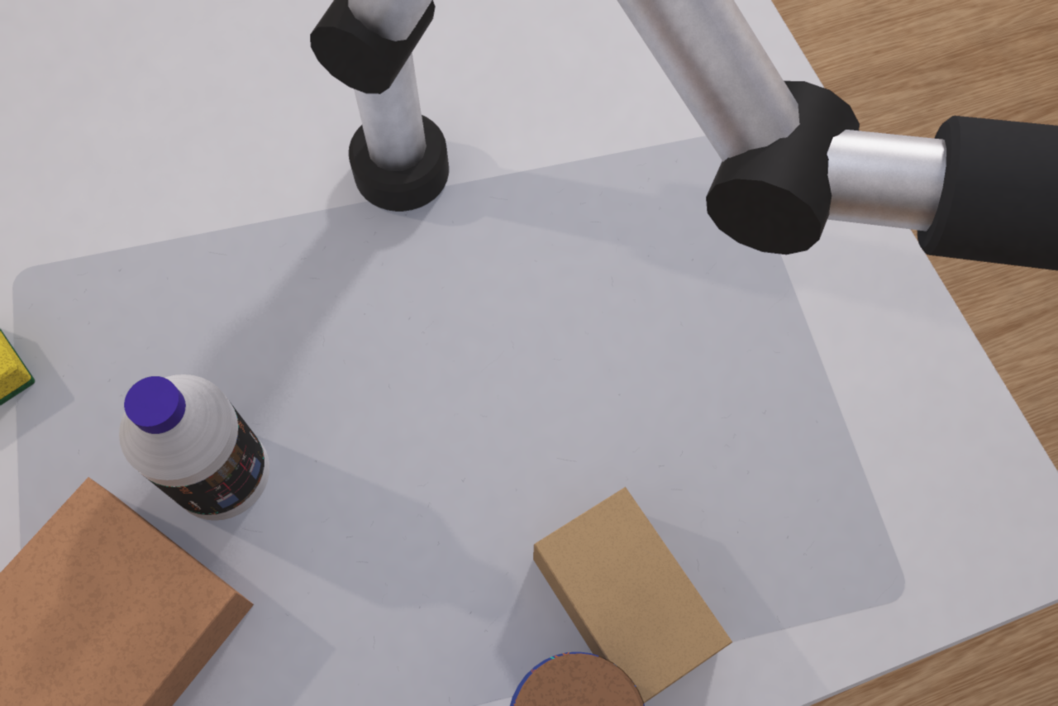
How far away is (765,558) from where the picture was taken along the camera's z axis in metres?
0.655

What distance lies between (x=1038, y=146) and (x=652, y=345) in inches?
12.79

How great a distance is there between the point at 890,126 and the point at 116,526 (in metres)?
1.384

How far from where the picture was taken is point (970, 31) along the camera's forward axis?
1.684 metres

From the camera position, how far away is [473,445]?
2.248ft

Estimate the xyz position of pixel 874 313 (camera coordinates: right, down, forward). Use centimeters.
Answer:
(25.5, -2.9, 72.9)

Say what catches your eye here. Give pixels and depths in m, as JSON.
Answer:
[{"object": "box", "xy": [629, 594], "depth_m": 0.599}]

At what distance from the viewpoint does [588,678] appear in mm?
518

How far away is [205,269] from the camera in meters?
0.739

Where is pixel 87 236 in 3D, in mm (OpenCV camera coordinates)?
(-336, -89, 750)

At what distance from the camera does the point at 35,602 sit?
59.7 centimetres

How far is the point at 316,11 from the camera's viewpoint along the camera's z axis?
83.9 centimetres

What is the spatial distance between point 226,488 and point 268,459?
62 mm

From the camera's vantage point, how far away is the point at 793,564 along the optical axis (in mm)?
654

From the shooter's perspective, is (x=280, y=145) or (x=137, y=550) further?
(x=280, y=145)

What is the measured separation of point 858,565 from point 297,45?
1.962ft

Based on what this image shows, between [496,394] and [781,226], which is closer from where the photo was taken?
[781,226]

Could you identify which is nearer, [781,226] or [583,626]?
[781,226]
